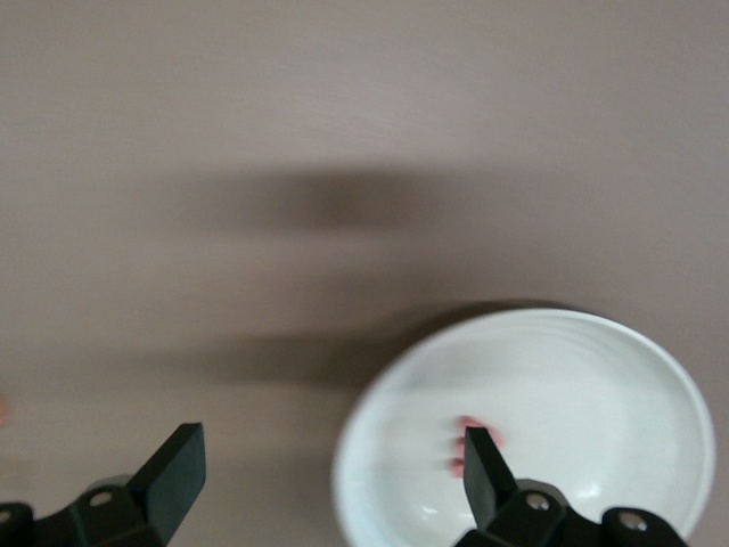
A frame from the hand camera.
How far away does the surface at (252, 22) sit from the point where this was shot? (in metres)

0.199 metres

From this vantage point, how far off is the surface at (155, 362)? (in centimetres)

24.3 centimetres

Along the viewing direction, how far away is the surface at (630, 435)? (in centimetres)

24.3 centimetres

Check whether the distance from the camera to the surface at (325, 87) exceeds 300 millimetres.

no

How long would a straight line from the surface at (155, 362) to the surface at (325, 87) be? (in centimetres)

17.2 centimetres

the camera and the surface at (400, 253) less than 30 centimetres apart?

yes

